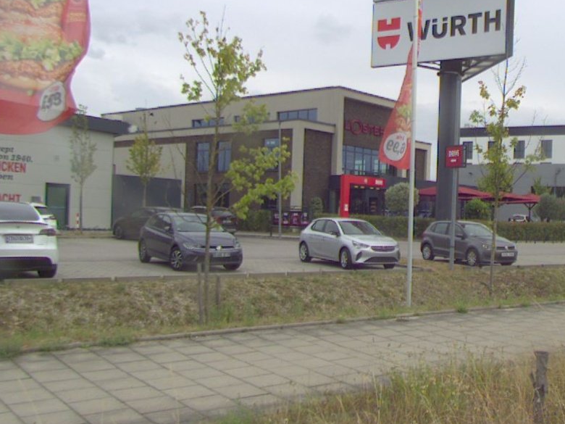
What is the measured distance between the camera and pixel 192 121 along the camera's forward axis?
60118 millimetres

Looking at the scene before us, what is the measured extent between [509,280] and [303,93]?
32220 millimetres

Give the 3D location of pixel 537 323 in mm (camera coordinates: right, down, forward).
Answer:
(3321, 1401, 8960)

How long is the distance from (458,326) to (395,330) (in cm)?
87

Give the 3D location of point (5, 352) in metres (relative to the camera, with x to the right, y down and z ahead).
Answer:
(-2.46, 1.23, 6.90)

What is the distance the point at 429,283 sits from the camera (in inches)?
765

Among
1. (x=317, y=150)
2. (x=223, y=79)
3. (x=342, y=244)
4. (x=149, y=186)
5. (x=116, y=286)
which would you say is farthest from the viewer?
(x=317, y=150)

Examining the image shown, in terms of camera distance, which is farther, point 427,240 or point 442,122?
point 442,122

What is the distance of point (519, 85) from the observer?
16.1m

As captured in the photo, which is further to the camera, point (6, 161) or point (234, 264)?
point (6, 161)

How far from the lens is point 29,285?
15019 mm

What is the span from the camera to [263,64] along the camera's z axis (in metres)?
13.2

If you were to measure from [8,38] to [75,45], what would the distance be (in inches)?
36.4

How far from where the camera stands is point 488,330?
8.44 m

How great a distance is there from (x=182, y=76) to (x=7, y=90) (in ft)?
10.8

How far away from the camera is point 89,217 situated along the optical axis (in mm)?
39900

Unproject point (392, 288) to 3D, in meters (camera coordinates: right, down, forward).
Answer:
(2.91, 1.92, 18.55)

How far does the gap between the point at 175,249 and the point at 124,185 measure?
23018 mm

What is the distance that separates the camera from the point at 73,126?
33.8 metres

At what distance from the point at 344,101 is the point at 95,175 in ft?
57.0

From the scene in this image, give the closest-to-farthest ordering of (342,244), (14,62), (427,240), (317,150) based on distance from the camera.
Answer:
1. (14,62)
2. (342,244)
3. (427,240)
4. (317,150)

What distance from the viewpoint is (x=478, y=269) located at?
21.6 metres

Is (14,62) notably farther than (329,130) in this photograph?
No
